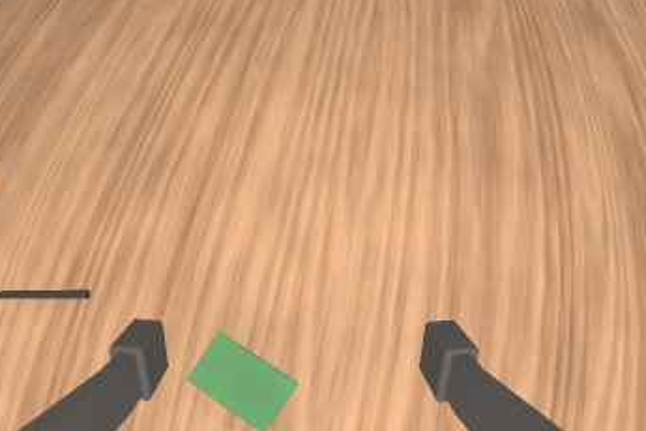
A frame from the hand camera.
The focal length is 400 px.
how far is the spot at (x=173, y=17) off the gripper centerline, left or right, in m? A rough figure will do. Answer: 0.11 meters left
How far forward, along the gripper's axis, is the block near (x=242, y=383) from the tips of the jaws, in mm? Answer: 60 millimeters
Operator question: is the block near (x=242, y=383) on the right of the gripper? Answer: No
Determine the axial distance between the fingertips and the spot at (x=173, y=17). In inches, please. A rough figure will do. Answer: 10 inches
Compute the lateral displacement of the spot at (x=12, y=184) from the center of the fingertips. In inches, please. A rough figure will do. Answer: 9 inches left
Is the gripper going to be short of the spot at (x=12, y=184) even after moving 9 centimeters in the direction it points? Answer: Yes
